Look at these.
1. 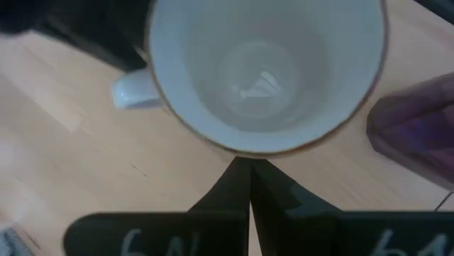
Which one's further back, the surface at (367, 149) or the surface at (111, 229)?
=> the surface at (367, 149)
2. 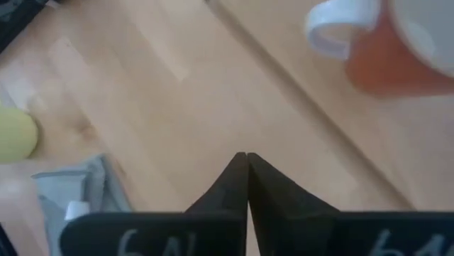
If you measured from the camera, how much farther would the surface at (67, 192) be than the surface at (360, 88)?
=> about 2.4 inches
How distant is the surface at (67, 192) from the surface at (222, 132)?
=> about 8.1 inches
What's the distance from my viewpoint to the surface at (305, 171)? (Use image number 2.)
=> about 10.8 inches
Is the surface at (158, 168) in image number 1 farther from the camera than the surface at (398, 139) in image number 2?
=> yes
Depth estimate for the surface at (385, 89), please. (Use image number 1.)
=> about 7.7 inches
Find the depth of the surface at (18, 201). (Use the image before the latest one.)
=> about 11.5 inches
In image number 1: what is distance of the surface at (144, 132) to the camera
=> about 10.6 inches
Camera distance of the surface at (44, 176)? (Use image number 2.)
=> about 11.9 inches
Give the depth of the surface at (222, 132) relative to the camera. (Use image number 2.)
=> about 11.7 inches
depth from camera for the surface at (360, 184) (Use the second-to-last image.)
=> about 7.9 inches
